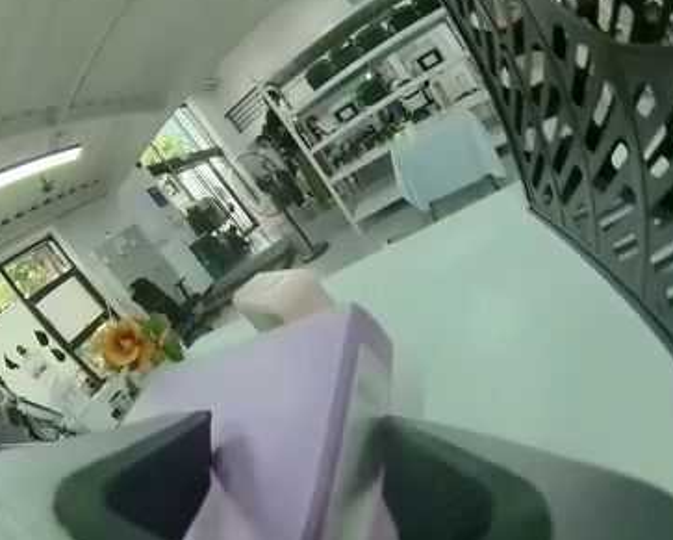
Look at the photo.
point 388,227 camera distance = 2.754 m
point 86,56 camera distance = 1.454 m
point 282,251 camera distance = 3.764 m
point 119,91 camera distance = 2.237 m
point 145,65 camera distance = 2.195 m
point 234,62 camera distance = 6.451 m
